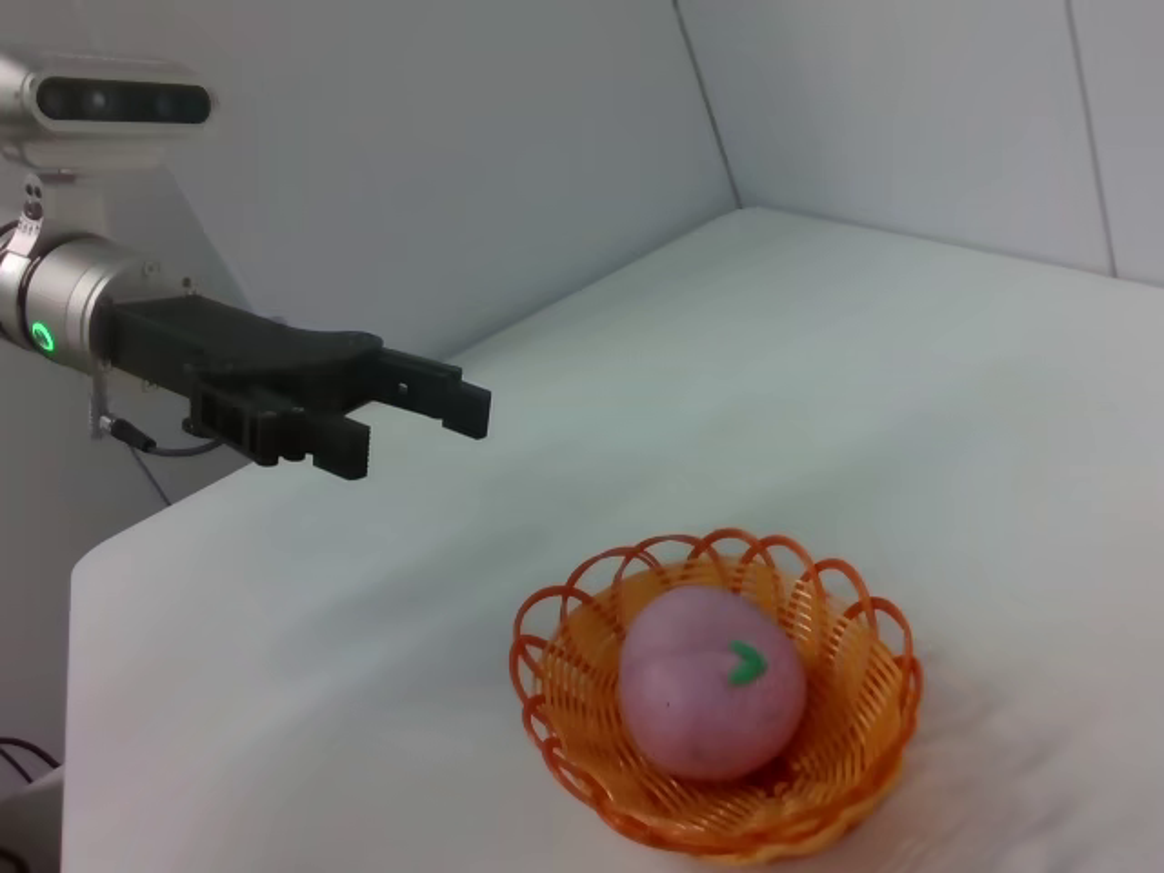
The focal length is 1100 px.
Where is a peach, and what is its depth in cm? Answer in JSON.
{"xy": [710, 684], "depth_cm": 37.4}
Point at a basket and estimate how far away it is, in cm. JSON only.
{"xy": [848, 712], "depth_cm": 38.6}
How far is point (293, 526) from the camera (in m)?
0.72
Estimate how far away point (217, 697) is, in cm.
57.2
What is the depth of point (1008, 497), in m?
0.47
